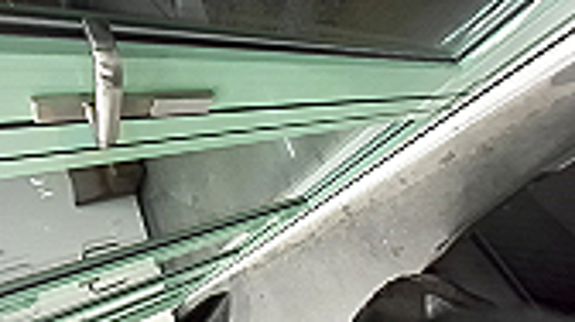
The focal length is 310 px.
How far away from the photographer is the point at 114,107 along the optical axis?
0.918ft

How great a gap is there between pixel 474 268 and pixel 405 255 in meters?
0.456

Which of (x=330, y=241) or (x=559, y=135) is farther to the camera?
(x=330, y=241)

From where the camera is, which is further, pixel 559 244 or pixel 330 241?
pixel 330 241

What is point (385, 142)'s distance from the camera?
1173 millimetres

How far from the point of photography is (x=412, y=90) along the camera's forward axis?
0.749m

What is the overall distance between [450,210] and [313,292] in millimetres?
1015

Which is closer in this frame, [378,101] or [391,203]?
[378,101]

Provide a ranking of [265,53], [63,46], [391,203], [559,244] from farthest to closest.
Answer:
[391,203]
[559,244]
[265,53]
[63,46]

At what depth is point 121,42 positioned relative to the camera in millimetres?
321

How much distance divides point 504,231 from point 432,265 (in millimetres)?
210

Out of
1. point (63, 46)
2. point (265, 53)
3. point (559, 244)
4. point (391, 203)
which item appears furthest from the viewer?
point (391, 203)

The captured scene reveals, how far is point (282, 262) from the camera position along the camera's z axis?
79.24 inches

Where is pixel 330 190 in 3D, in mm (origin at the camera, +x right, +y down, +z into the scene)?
(208, 140, 1481)

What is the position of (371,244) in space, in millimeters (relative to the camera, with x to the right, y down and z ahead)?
(378, 376, 1384)

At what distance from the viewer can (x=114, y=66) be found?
0.820ft

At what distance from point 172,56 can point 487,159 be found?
96.3cm

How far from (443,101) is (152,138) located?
788mm

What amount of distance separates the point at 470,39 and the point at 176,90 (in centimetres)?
68.3

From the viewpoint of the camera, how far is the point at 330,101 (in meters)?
0.608

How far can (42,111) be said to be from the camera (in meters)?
0.322

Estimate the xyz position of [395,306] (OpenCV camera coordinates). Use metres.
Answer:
(0.237, 0.319, 0.676)

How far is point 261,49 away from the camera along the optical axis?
0.429 meters
